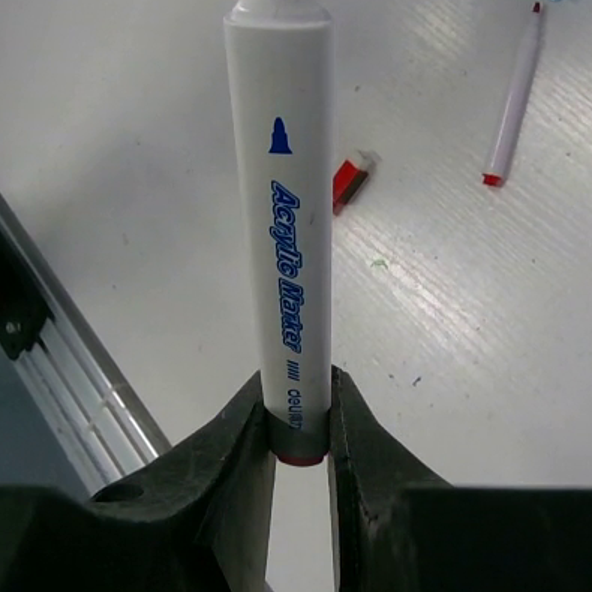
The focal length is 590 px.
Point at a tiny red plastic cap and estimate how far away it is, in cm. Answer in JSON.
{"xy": [287, 459], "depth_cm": 12.4}
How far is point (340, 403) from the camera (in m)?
0.115
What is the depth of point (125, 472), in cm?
46.9
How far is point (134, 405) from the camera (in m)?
0.464
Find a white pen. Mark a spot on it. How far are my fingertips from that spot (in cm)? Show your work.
Where the fingertips would meet: at (302, 383), depth ≈ 14.9 cm
White pen: at (499, 162), depth ≈ 29.0 cm
Forward = object depth - fingertip depth = 29.0 - 14.9 = 14.1 cm
Right of the fingertips ≈ 9.2 cm
Down from the fingertips ≈ -9.1 cm
Total distance = √(forward² + right² + down²) = √(14.1² + 9.2² + (-9.1)²) = 19.1 cm
